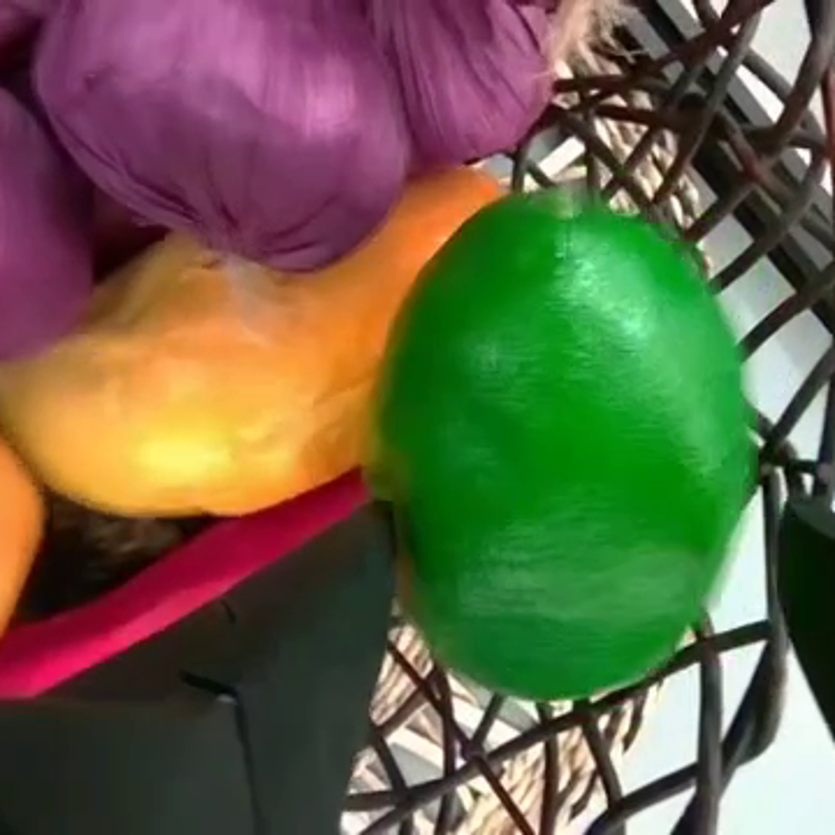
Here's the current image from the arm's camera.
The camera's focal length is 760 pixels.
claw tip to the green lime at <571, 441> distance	1.6 cm
